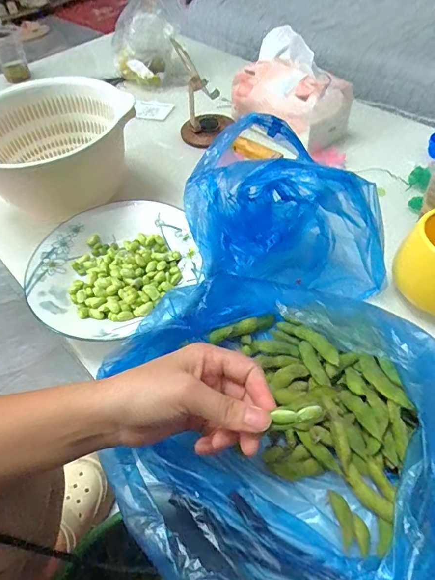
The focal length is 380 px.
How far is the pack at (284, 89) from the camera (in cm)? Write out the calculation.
Opposite edges: (249, 64), (343, 135)
Actual span ≈ 17.0 cm
Apparent span = √((343 - 249)² + (135 - 64)²) = 118 px
Distance = focal length · actual span / apparent span = 380 · 17.0 / 118 = 54.7 cm
